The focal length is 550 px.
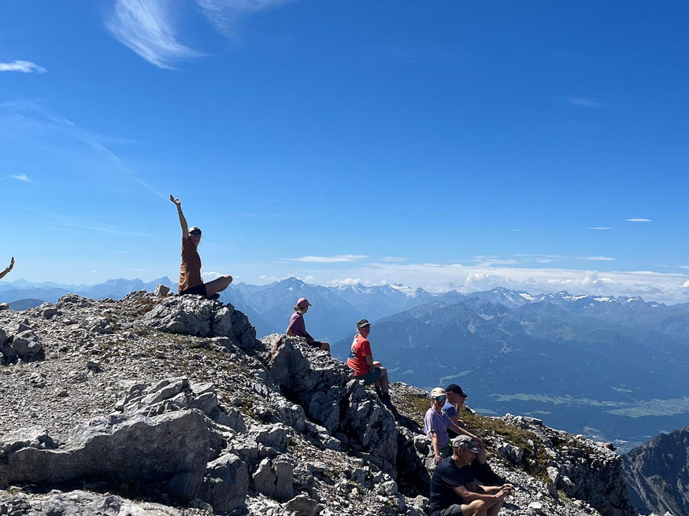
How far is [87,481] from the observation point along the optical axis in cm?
1052

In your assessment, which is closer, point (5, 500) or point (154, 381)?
point (5, 500)

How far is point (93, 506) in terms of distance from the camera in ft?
30.7

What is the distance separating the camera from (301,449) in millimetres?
14078

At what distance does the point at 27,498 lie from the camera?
370 inches

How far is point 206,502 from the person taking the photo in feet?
35.9

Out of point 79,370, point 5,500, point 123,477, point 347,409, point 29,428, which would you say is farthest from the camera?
point 347,409

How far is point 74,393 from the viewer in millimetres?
14731

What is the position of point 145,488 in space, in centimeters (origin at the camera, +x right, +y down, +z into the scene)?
(-411, 475, 1086)

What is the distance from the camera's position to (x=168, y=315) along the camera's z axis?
20243mm

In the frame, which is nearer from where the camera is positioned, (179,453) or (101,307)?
(179,453)

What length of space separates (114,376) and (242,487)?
6.45 metres

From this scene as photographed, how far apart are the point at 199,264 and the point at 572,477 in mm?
19158

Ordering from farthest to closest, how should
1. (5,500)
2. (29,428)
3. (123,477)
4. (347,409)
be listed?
(347,409) → (29,428) → (123,477) → (5,500)

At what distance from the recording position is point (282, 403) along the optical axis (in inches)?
649

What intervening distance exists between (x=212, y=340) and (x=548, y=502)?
1291 cm

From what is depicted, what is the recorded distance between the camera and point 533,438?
28216mm

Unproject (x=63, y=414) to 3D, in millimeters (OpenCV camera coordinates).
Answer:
(-7485, 4243, 13698)

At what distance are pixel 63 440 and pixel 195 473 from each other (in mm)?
3140

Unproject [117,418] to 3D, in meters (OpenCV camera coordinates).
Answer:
(-5.13, 3.65, 11.78)

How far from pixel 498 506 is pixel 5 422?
39.9ft

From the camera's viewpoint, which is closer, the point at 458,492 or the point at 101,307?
the point at 458,492

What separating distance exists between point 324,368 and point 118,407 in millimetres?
8674
